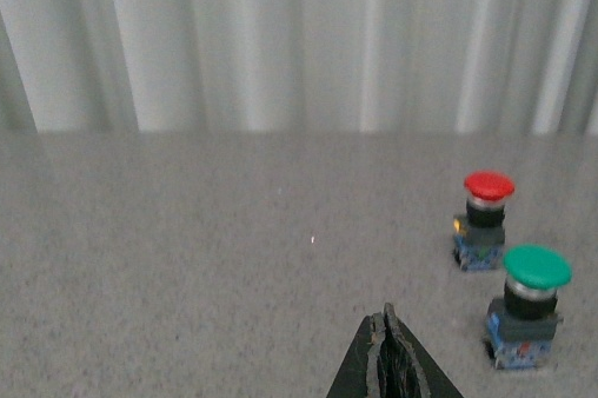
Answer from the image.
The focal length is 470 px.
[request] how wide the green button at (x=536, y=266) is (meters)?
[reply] About 0.035 m.
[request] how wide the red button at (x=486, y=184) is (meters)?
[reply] About 0.036 m.
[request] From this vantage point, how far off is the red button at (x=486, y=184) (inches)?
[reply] About 14.0 in.
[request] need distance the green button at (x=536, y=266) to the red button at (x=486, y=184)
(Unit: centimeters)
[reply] About 10.7 cm.
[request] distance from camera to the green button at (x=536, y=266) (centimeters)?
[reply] About 26.5 cm.
